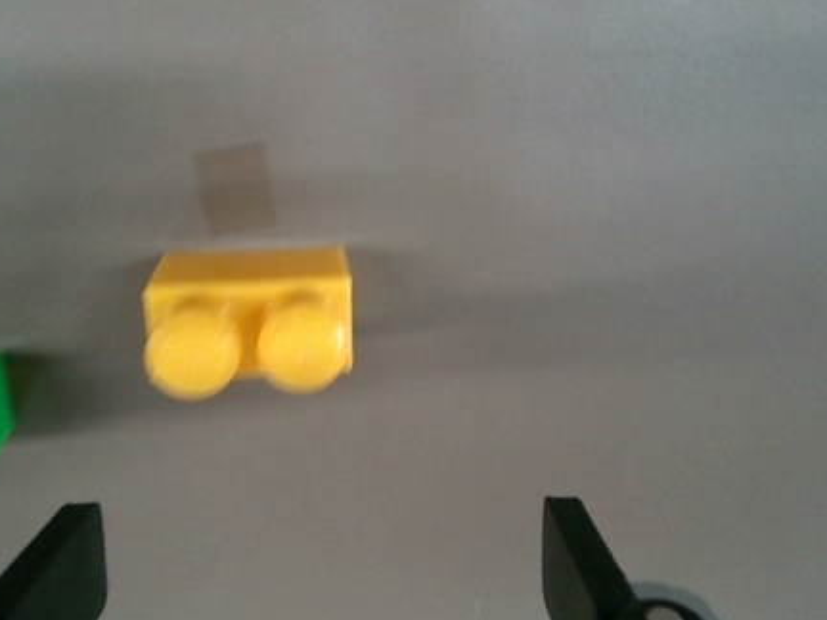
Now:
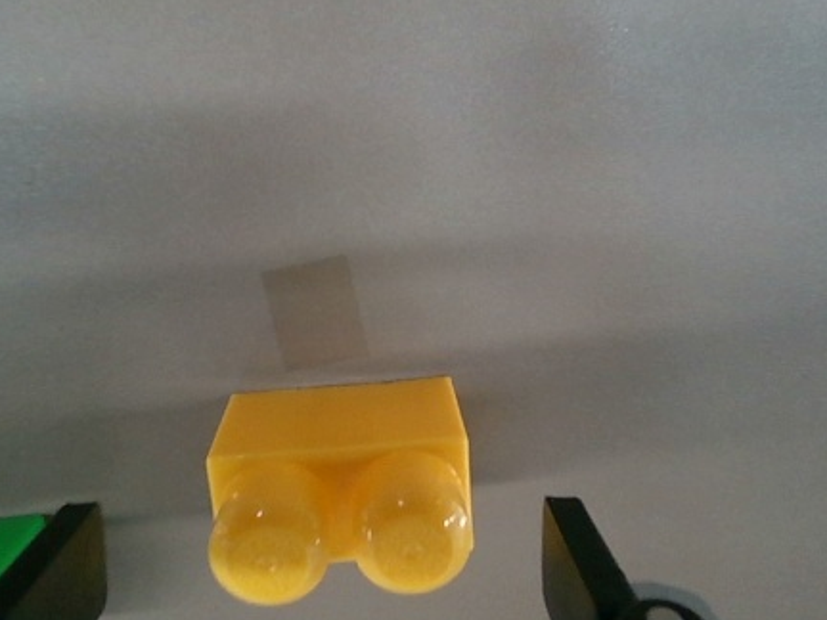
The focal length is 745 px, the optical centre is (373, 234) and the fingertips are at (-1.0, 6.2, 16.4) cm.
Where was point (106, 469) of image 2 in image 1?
[55, 313]
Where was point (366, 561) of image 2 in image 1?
[268, 366]
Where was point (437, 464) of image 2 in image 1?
[326, 298]
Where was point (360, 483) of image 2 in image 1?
[266, 312]
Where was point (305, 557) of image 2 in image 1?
[220, 360]
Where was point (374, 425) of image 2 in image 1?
[279, 273]
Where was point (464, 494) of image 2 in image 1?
[346, 319]
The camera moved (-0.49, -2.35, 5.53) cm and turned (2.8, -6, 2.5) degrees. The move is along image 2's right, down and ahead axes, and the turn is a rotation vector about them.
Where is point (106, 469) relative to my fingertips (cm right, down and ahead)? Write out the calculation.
In image 1: (55, 313)
Lens distortion: small
Without the rotation = (55, 313) rotated by (-2.8, 6, -2.5) degrees = (146, 358)
Parallax in y = 358 − 469 = -111 px
Pixels from centre = 358 − 234 = 124 px
Depth = (focal length × move down − pixels from centre × move ahead) / parallax = (745 × (-2.35) − 124 × 5.53) / (-111) = (-1750.75 − 685.72) / (-111) = -2436.47 / (-111) = 22.0 cm
Right of the camera = (x − centre x) × depth / focal length = (106 − 373) × 22.0 / 745 = -7.9 cm
Down from the camera = (y − centre y) × depth / focal length = (469 − 234) × 22.0 / 745 = 6.9 cm
From the fingertips = (right, down, depth) − fingertips = (-7.9, 6.9, 22.0) − (-1.0, 6.2, 16.4) = (-6.9, 0.7, 5.6) cm
Between the fingers? no
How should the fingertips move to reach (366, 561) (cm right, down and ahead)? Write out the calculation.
In image 1: (268, 366)
Lens distortion: small
Without the rotation = (268, 366) rotated by (-2.8, 6, -2.5) degrees = (353, 405)
Parallax in y = 405 − 561 = -156 px
Pixels from centre = 405 − 234 = 171 px
Depth = (focal length × move down − pixels from centre × move ahead) / parallax = (745 × (-2.35) − 171 × 5.53) / (-156) = (-1750.75 − 945.63) / (-156) = -2696.38 / (-156) = 17.3 cm
Right of the camera = (x − centre x) × depth / focal length = (366 − 373) × 17.3 / 745 = -0.2 cm
Down from the camera = (y − centre y) × depth / focal length = (561 − 234) × 17.3 / 745 = 7.6 cm
From the fingertips = (right, down, depth) − fingertips = (-0.2, 7.6, 17.3) − (-1.0, 6.2, 16.4) = (0.8, 1.4, 0.9) cm
Between the fingers? maybe
